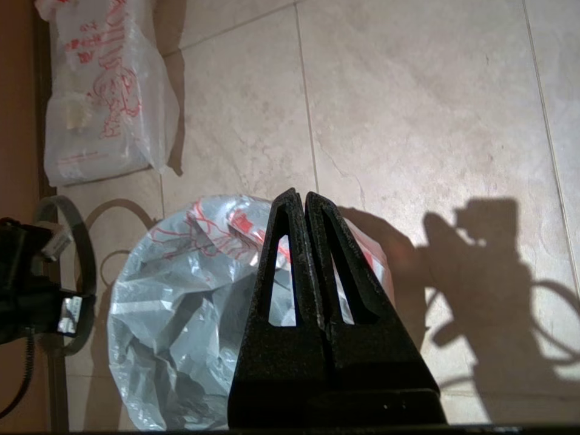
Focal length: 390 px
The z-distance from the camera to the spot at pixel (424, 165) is 53.5 centimeters.
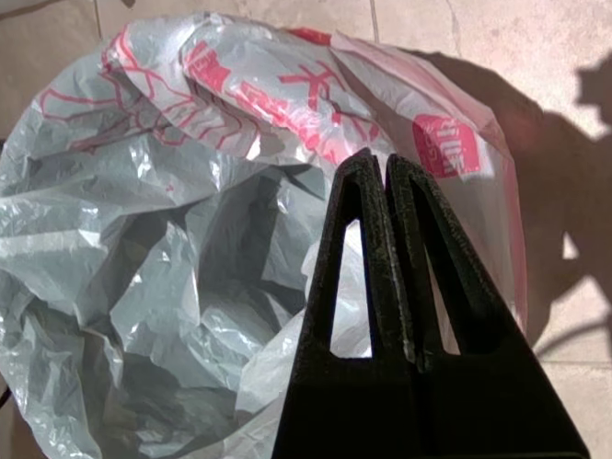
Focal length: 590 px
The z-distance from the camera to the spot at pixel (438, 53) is 46.4 centimeters.
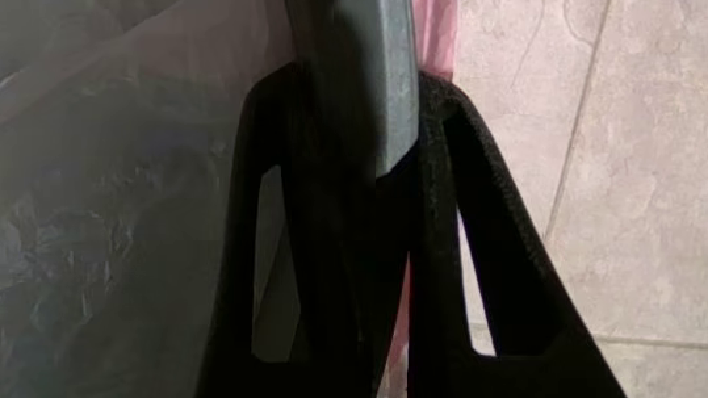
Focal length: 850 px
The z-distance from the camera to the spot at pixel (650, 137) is 44.9 centimeters.
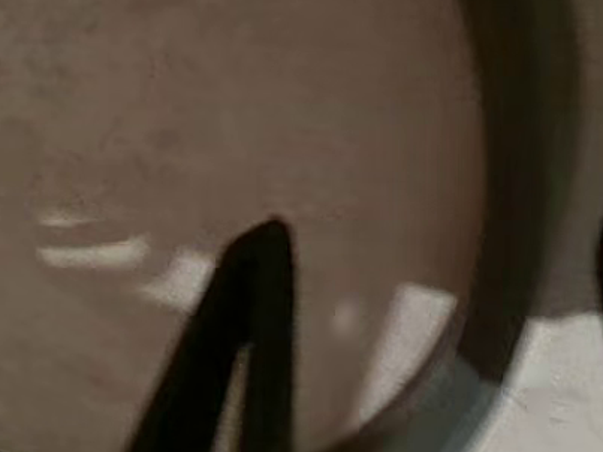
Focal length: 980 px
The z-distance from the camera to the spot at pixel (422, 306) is 20.4 centimeters.
